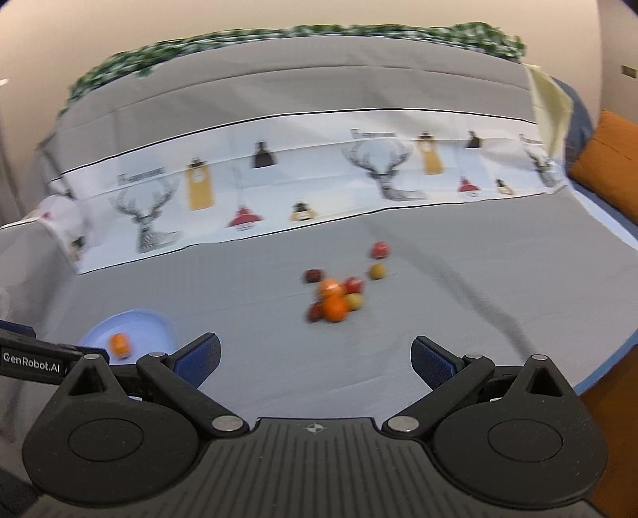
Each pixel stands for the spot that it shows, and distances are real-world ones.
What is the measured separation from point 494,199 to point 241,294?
0.69 m

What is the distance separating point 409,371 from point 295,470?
330 millimetres

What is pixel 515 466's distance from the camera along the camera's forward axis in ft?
0.12

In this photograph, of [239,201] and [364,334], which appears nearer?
[364,334]

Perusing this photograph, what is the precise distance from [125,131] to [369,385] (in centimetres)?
76.7

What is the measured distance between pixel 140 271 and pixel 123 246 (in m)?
0.14

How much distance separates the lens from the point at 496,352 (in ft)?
1.11

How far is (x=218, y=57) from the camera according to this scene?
57.6 centimetres

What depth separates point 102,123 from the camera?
554 mm

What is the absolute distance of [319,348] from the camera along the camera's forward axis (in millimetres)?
382

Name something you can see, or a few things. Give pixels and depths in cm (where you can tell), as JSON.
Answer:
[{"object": "orange cushion", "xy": [606, 159]}, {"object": "plate", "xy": [152, 325], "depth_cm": 40.7}]

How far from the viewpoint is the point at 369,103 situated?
0.67 meters

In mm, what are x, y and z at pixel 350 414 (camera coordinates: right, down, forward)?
(37, 163, 301)

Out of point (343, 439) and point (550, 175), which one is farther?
point (550, 175)

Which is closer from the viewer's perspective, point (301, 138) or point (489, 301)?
point (489, 301)

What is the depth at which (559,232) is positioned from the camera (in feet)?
1.82

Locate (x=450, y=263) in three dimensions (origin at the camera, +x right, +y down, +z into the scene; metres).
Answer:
(0.237, -0.006, 0.495)

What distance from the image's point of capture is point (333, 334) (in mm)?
400
